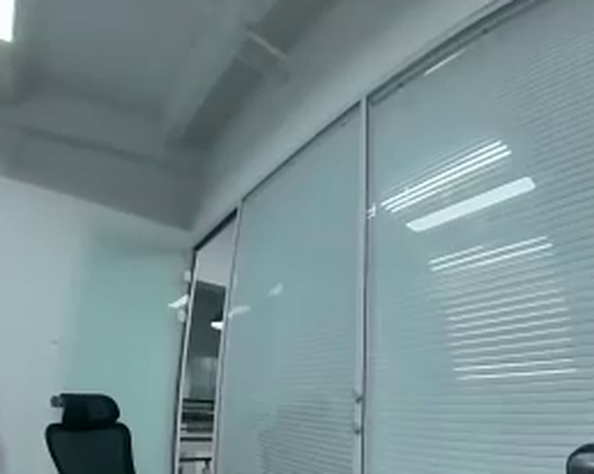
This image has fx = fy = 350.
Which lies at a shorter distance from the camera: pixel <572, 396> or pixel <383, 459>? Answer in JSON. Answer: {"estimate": "pixel <572, 396>"}
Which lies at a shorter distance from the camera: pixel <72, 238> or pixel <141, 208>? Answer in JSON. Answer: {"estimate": "pixel <72, 238>"}
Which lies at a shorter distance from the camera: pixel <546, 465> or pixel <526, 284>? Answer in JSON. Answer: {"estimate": "pixel <546, 465>"}
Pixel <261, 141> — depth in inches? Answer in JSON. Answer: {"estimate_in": 96.1}
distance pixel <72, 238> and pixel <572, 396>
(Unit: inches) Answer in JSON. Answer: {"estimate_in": 123.7}
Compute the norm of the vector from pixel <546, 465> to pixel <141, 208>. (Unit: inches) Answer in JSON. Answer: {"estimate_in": 126.0}
